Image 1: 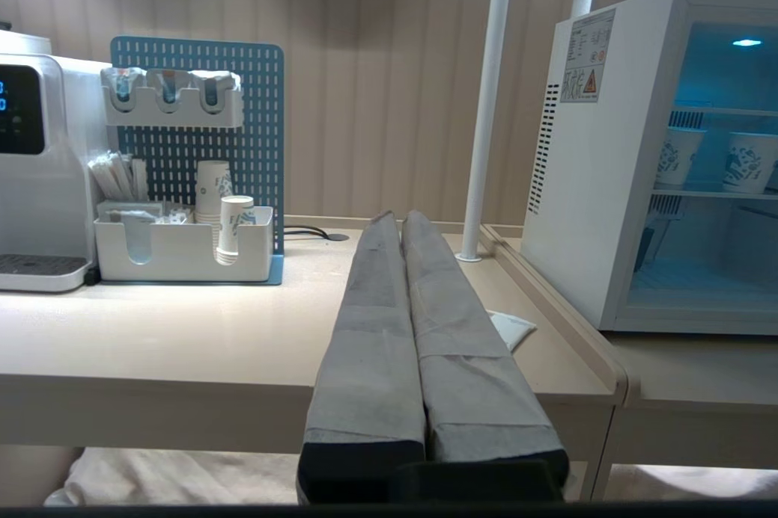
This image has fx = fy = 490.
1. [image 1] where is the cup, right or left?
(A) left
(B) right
(B) right
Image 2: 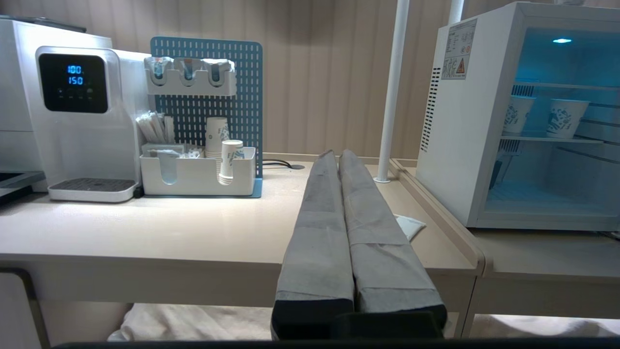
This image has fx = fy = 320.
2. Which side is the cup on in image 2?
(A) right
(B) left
(A) right
